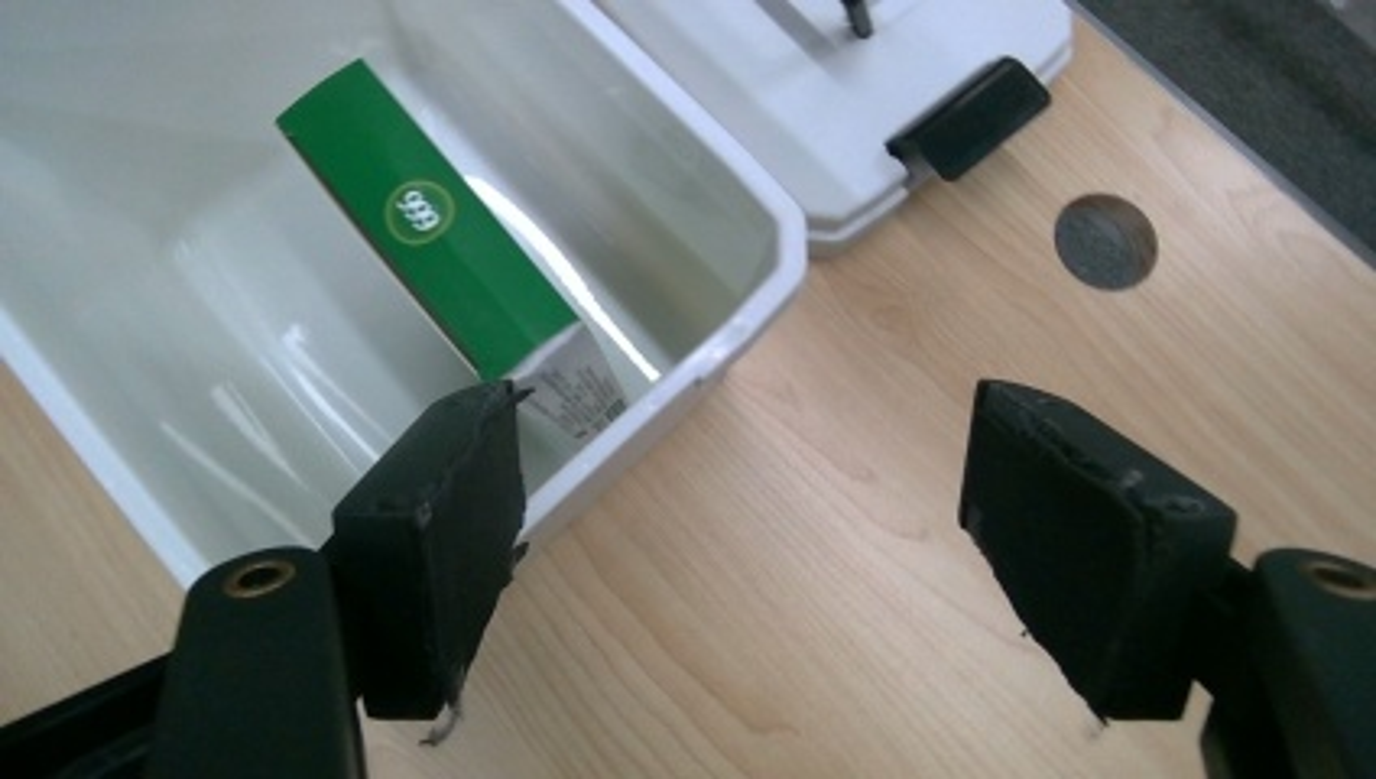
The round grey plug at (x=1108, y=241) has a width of 4.8 centimetres.
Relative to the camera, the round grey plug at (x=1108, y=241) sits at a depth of 33.0 centimetres.
